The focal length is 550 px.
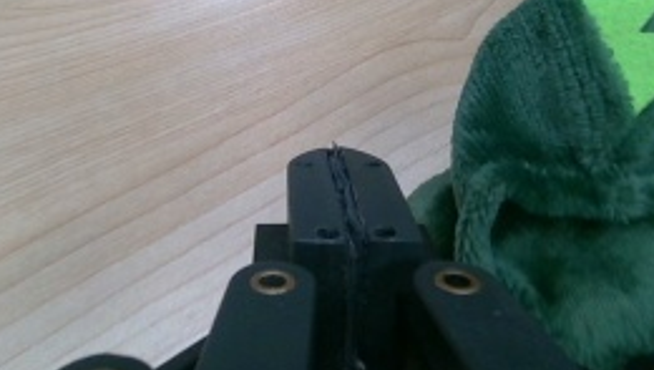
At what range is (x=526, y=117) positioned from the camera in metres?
0.140

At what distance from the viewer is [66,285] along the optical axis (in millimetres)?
165

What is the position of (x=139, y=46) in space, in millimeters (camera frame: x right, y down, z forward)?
(-77, -57, 217)

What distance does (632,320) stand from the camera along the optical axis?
131 millimetres

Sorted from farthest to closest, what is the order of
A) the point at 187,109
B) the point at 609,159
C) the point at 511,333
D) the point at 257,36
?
1. the point at 257,36
2. the point at 187,109
3. the point at 609,159
4. the point at 511,333

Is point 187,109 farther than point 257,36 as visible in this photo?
No

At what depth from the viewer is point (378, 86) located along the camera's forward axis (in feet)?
0.750

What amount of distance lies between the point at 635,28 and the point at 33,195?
0.185 m

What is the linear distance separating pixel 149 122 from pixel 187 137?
0.61 inches

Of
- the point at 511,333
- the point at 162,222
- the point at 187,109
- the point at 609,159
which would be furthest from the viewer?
the point at 187,109

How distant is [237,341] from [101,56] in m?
0.184

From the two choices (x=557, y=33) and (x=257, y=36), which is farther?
(x=257, y=36)

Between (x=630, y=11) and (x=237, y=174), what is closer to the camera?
(x=630, y=11)

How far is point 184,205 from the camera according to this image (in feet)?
0.610

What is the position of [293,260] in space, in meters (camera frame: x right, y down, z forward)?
(-0.005, 0.011, 0.078)

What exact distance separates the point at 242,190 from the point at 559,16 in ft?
0.367

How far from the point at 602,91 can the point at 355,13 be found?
0.446ft

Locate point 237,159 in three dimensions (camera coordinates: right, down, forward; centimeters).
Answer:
(-3.3, -0.9, 19.9)

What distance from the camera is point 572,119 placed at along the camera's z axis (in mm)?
136

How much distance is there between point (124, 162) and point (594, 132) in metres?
0.146

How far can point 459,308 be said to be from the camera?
0.068 m

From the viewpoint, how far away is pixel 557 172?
135 millimetres

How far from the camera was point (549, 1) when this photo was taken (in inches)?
5.84
